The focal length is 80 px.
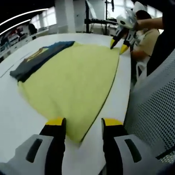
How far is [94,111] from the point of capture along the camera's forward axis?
13.5 cm

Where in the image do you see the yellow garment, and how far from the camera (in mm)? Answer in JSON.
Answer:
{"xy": [72, 78], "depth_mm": 189}

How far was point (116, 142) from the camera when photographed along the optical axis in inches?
2.16

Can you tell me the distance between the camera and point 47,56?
26.5 cm

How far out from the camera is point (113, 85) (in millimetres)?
175

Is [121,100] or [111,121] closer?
[111,121]

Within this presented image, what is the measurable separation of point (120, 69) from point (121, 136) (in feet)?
0.65

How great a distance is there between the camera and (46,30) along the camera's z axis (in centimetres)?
208.3

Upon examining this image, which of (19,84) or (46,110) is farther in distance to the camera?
(19,84)

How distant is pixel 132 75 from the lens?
0.75m

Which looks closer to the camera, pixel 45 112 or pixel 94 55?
pixel 45 112

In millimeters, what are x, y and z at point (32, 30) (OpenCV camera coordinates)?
(-3003, -3219, 2589)

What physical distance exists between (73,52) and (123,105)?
26.2cm

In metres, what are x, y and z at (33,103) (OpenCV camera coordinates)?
(-0.117, 0.035, 0.139)

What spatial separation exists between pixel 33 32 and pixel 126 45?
4913 mm

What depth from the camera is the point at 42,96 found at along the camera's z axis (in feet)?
0.50

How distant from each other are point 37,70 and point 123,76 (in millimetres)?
267

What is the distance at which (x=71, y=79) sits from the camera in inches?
7.36
